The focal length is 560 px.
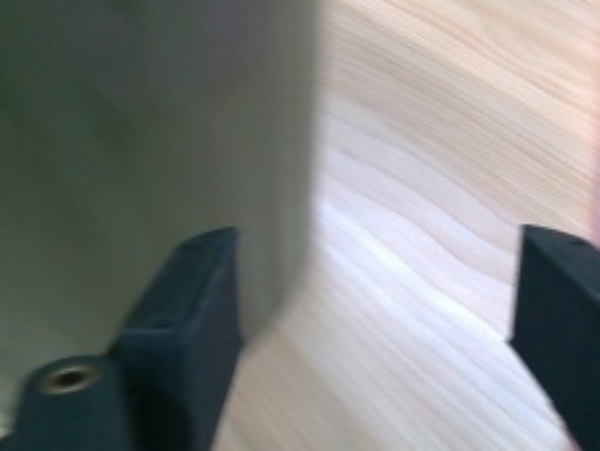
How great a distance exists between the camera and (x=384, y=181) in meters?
0.234

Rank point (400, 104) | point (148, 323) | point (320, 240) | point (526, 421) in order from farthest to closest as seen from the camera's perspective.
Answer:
point (400, 104) > point (320, 240) > point (526, 421) > point (148, 323)

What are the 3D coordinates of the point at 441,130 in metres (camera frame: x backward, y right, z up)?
(-0.250, 0.064, 0.043)

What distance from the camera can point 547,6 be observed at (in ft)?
0.986

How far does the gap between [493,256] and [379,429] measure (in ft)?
0.258

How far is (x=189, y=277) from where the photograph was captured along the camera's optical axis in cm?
8.4

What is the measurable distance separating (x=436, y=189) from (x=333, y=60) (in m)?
0.097

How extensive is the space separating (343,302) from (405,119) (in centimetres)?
9.9

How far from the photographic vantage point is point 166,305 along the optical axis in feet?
0.246

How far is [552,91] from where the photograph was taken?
0.854 feet

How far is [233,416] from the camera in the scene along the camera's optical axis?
180 millimetres

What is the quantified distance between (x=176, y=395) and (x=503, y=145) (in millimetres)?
209

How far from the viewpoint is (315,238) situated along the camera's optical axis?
220 mm

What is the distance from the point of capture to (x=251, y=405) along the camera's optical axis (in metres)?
0.182

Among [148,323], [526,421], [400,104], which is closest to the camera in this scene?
[148,323]

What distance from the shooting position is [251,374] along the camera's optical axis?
0.188m

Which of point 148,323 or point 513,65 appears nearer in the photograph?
point 148,323

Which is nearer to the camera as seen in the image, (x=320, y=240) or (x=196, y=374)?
(x=196, y=374)

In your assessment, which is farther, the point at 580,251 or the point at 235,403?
the point at 235,403

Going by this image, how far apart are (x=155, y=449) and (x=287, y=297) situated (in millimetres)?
132

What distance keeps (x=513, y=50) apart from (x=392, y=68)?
0.064 m

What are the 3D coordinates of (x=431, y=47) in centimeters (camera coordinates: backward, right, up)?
(-28.6, 6.8, 9.2)

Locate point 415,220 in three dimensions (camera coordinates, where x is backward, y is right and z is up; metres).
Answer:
(-0.221, 0.046, 0.002)
